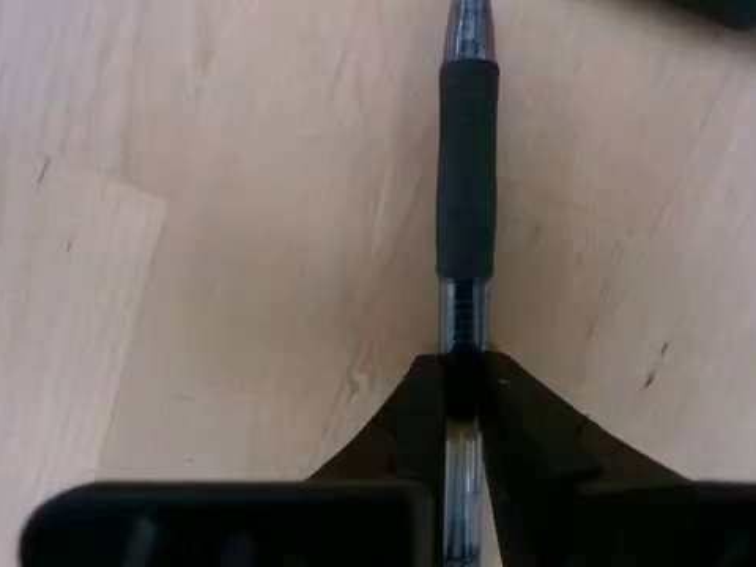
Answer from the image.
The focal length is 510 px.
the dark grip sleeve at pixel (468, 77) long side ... 3.5 centimetres
